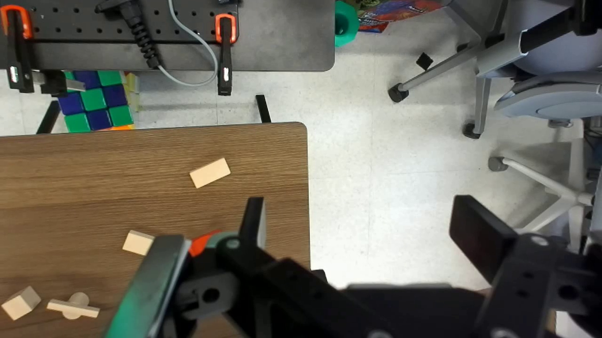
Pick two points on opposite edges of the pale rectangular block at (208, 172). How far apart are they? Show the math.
True size ≈ 6.0 cm
Opposite edges: (192, 180), (227, 165)
Size in the image = √((227 − 192)² + (180 − 165)²) = 38 px
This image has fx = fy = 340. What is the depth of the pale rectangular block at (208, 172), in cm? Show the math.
Distance = focal length × true size ÷ size in the image = 340 × 6.0 ÷ 38 = 53.7 cm
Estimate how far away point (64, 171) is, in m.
0.518
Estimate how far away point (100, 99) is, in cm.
96.8
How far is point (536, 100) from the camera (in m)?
0.912
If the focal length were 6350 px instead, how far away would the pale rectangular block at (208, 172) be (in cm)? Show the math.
Distance = focal length × true size ÷ size in the image = 6350 × 6.0 ÷ 38 = 1002.6 cm
